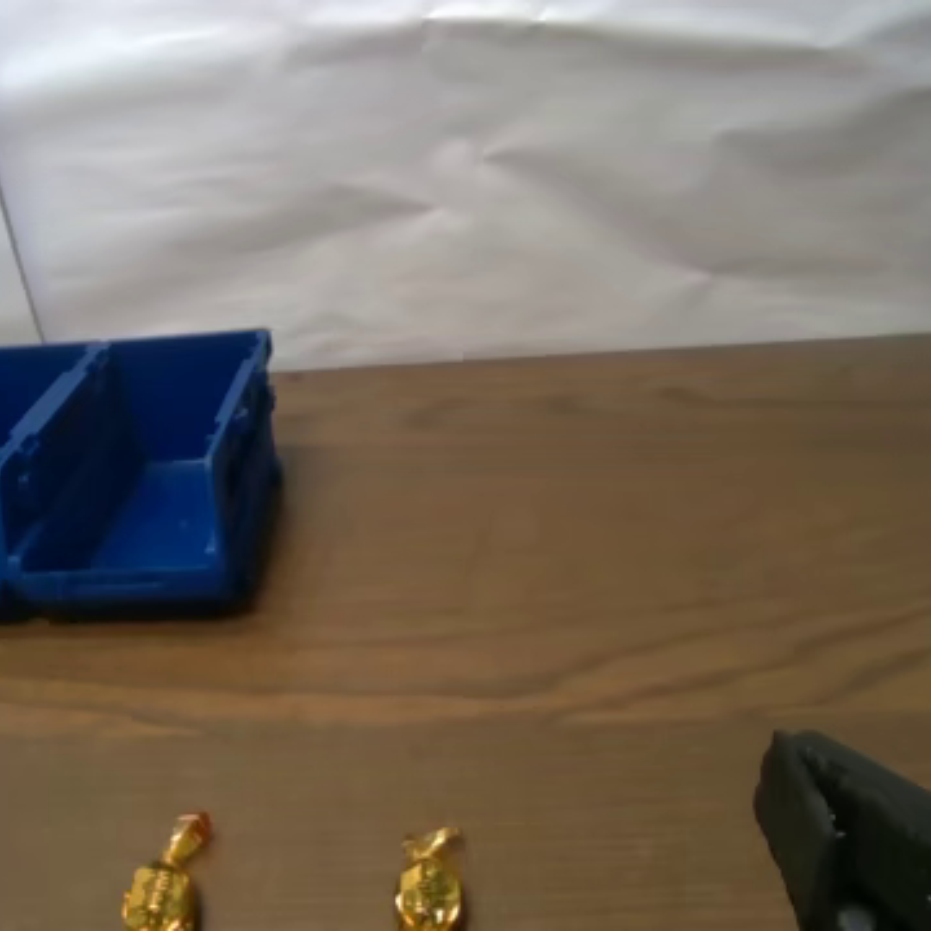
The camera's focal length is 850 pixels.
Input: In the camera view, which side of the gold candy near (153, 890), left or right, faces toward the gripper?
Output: right
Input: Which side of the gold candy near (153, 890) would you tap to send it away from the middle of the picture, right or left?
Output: right
